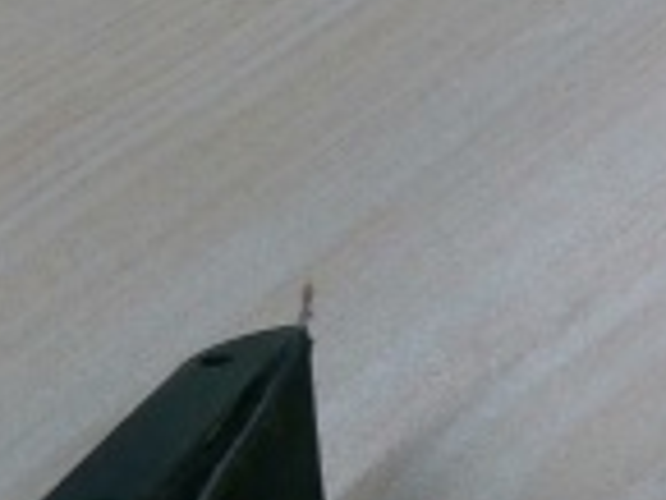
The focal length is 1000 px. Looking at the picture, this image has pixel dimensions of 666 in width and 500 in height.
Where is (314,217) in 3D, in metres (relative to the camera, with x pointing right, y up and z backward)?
(-0.002, 0.004, -0.135)

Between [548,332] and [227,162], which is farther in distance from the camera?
[227,162]

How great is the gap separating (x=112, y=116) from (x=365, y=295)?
0.045m

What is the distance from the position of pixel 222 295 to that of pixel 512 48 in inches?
2.06

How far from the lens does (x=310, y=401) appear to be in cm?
9.3

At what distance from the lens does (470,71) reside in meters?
0.141

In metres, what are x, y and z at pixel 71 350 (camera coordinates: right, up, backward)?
(-0.031, -0.013, -0.134)

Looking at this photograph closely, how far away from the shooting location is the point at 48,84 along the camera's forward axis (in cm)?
15.3

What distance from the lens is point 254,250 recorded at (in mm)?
135

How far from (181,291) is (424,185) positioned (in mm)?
34

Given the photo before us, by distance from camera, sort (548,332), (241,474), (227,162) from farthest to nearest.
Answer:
(227,162) → (548,332) → (241,474)

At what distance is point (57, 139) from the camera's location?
14.8 cm

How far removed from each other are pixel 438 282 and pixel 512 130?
0.080 feet

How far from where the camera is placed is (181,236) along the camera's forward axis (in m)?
0.138

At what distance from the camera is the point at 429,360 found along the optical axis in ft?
0.405

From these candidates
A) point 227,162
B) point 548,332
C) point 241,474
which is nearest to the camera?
point 241,474

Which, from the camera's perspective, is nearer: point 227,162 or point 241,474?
point 241,474

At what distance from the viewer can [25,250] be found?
0.141m

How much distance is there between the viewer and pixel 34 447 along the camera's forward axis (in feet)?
0.423

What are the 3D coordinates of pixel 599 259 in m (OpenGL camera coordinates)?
(0.034, -0.001, -0.125)

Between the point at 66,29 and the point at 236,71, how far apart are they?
0.026 metres
